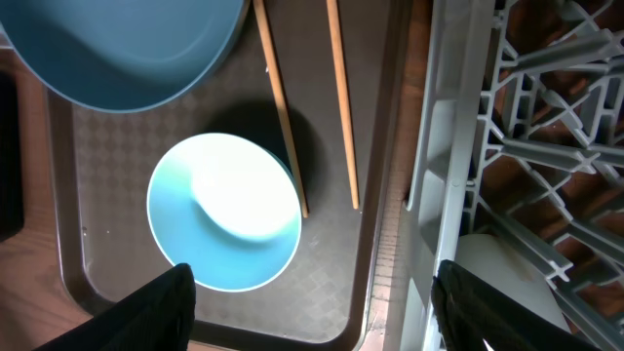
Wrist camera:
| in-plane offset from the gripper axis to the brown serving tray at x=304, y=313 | Left 0.2 in, then down 6.3 in. |
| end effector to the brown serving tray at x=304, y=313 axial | 5.3 in. |
